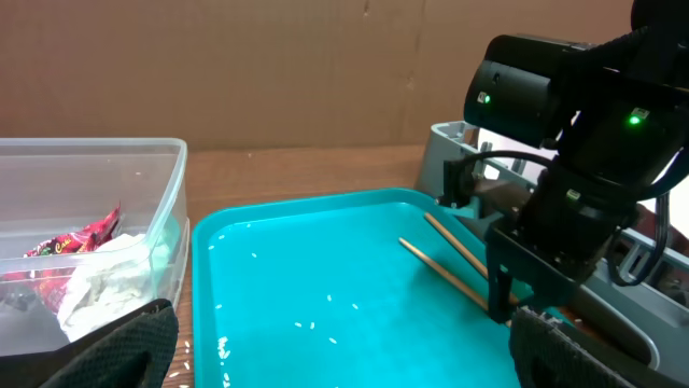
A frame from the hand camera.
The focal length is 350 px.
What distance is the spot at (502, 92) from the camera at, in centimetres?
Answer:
23.2
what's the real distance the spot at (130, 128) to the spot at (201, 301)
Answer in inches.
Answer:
14.9
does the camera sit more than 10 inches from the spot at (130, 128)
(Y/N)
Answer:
Y
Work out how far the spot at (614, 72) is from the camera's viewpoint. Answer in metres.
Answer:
0.201
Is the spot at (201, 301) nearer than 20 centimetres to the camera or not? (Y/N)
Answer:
N
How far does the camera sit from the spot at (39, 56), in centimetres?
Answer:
46.7
